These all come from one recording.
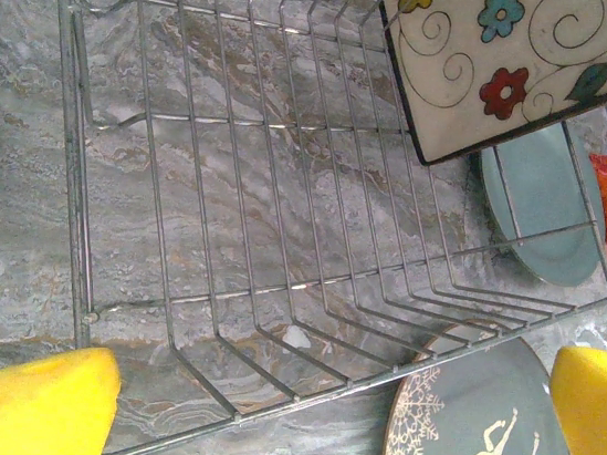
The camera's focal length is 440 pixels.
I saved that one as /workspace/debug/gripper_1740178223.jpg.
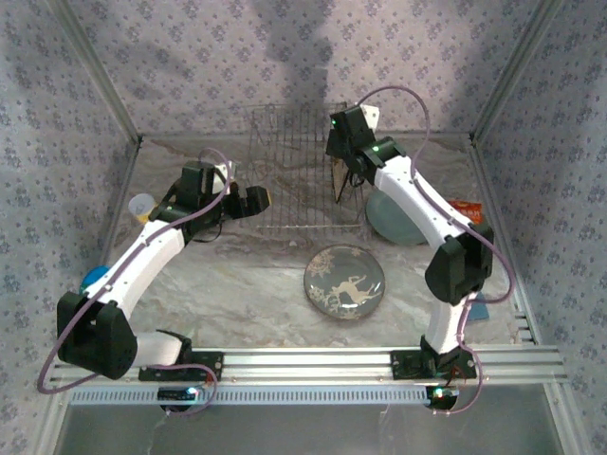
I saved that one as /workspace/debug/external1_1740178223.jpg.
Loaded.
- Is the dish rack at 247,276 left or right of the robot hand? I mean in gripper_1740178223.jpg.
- It's left for the dish rack at 247,276.
